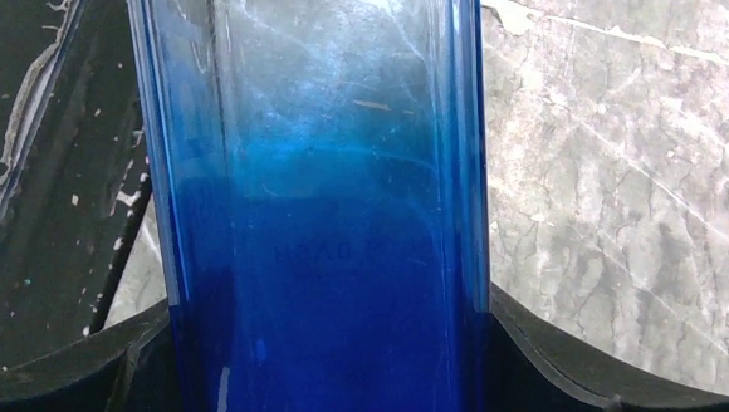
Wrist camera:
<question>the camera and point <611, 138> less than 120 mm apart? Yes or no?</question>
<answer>No</answer>
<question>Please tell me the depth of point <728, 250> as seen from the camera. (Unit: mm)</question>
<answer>210</answer>
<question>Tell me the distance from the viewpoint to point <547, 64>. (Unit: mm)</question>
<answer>229</answer>
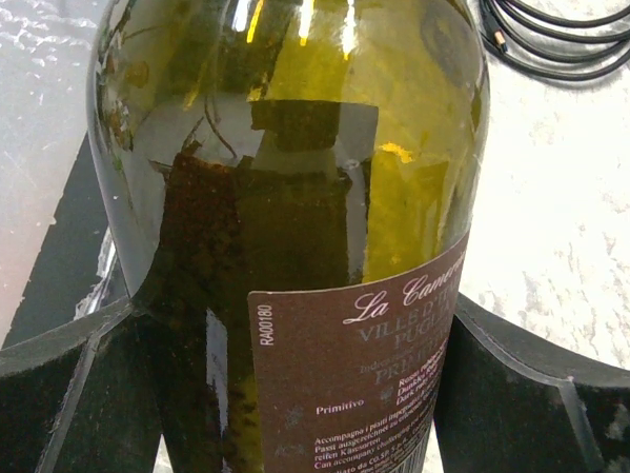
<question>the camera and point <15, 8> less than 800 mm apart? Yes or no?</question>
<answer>Yes</answer>
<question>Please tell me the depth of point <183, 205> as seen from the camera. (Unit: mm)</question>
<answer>66</answer>
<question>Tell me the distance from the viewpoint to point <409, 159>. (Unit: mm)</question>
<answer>68</answer>
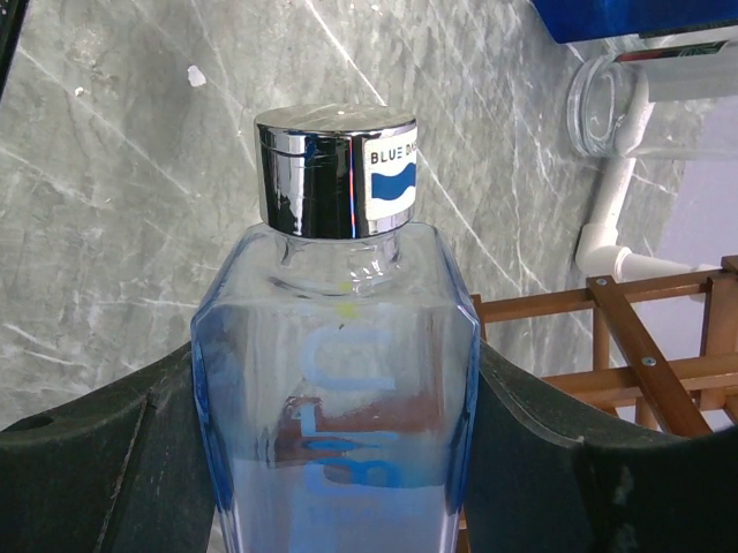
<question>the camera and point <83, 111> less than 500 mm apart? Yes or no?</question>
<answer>Yes</answer>
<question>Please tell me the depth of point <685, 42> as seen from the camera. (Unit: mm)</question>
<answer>431</answer>
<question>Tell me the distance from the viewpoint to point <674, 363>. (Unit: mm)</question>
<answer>315</answer>
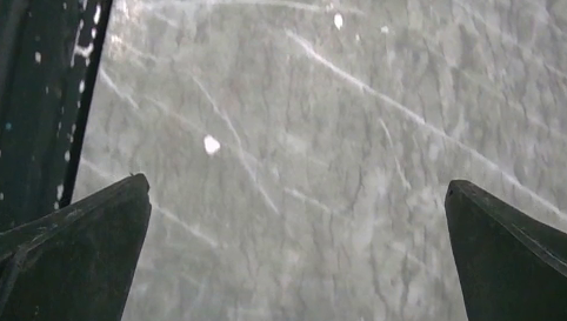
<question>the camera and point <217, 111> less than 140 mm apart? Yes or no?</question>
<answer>No</answer>
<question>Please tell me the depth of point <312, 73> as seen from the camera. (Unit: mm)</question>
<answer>305</answer>
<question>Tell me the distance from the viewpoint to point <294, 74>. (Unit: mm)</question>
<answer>304</answer>
